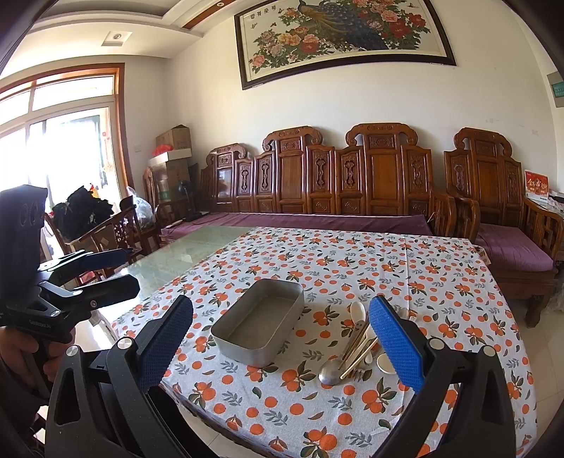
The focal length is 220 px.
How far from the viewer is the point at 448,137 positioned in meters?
1.052

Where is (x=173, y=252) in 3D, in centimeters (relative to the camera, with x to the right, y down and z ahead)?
(-49.8, 6.8, 91.8)

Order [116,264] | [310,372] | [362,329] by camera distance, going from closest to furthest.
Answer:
[116,264], [310,372], [362,329]

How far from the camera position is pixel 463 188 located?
3.420 feet

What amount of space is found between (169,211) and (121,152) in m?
0.985

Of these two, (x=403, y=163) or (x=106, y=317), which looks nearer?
(x=106, y=317)

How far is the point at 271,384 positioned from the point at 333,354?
125mm

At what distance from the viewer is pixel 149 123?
78.04 inches

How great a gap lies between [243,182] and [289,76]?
3.405ft

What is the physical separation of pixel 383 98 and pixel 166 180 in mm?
2065

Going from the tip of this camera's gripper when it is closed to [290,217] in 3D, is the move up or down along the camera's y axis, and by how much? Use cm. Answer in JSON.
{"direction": "up", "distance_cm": 18.3}

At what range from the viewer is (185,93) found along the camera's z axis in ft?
6.353

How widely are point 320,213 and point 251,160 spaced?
0.788 meters

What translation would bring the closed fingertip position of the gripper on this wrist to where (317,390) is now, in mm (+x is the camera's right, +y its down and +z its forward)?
(57, 206, 149)

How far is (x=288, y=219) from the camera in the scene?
152.8 centimetres

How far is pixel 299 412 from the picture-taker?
0.246m

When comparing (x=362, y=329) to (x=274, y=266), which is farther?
(x=274, y=266)

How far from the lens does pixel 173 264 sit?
79.6 cm

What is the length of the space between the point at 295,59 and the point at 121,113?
75.87 inches

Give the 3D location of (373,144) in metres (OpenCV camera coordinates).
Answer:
(0.645, -0.652, 1.323)

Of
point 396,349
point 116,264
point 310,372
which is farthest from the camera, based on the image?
point 310,372

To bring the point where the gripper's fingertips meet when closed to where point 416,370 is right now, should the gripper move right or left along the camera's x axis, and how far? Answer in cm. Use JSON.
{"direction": "right", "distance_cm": 4.9}

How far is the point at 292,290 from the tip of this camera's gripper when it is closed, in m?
0.382

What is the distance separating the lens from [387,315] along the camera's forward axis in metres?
0.090

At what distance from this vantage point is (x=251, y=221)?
5.251 ft

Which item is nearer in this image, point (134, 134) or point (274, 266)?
point (274, 266)

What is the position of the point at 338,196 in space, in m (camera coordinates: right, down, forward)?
(0.412, -0.295, 1.508)
